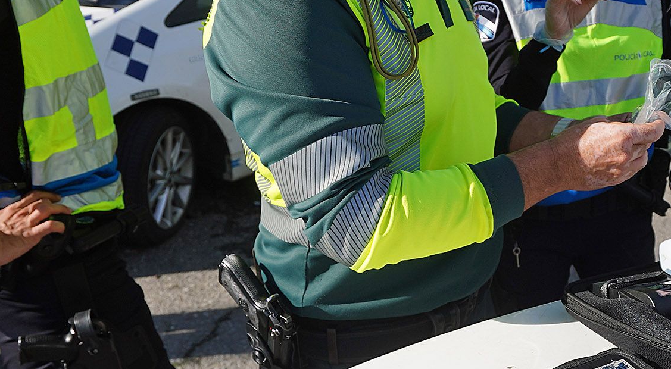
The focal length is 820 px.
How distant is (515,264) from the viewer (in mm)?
2282

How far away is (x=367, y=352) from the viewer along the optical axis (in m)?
1.60

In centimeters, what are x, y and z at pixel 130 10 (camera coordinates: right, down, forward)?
(-101, -88, 424)

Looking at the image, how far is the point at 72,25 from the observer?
2.00 meters

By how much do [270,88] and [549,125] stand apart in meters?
0.78

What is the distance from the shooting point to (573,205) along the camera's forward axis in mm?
2186

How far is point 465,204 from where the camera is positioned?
128 cm

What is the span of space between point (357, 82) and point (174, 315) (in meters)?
2.80

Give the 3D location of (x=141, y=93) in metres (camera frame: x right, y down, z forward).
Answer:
(-0.94, -0.46, 4.23)

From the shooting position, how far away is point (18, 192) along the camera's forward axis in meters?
1.97

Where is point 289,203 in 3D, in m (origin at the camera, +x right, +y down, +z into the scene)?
(-0.06, 0.03, 1.28)

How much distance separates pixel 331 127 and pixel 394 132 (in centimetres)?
20

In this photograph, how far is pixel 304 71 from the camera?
1214mm

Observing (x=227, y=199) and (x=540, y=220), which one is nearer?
(x=540, y=220)

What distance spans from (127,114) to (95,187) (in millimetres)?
2302

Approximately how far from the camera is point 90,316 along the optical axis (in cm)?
197

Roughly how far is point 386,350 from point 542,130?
0.58 m

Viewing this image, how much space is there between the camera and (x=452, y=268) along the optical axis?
1.58 m

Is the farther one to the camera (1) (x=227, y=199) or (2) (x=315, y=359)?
(1) (x=227, y=199)

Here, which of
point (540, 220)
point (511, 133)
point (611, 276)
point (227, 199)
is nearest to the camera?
point (611, 276)

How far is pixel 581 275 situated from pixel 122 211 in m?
1.28

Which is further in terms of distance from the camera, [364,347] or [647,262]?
[647,262]

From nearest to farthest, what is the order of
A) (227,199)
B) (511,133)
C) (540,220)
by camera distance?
(511,133), (540,220), (227,199)
